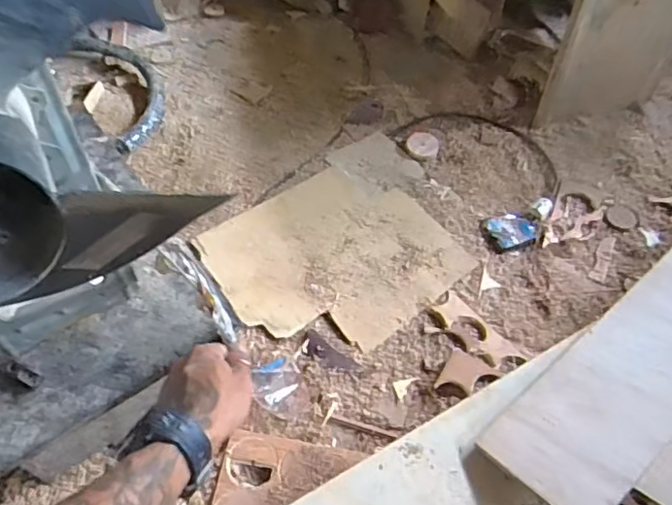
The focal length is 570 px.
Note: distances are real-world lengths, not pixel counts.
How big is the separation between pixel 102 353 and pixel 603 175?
3.297 ft

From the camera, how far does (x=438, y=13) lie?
4.658ft

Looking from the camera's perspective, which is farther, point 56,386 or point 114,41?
point 114,41

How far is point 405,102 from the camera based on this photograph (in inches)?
51.89

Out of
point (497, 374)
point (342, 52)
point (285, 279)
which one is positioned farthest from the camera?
point (342, 52)

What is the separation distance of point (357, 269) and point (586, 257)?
41.1 cm

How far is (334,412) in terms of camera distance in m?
0.811

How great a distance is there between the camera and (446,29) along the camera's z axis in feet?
4.659

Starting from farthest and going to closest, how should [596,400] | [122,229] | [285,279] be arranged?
[285,279] → [596,400] → [122,229]

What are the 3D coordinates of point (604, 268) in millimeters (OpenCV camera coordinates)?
(477, 28, 1010)

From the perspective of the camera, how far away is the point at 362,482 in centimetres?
72.1

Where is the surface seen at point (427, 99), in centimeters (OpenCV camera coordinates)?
(21.3, -35.5, 131.9)

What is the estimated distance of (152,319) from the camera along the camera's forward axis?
0.561 m

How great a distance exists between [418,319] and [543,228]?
12.18 inches

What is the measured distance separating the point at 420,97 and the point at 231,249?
2.009ft

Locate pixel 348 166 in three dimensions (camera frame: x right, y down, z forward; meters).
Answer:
(0.025, -0.177, 1.169)

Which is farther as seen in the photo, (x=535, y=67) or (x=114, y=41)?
(x=114, y=41)

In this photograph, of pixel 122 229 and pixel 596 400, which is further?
pixel 596 400

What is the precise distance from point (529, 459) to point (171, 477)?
19.54 inches

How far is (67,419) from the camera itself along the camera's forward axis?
500 millimetres

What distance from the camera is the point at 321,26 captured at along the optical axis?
1.571 metres

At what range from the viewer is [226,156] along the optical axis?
1.197m

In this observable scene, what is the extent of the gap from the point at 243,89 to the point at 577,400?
3.331 ft
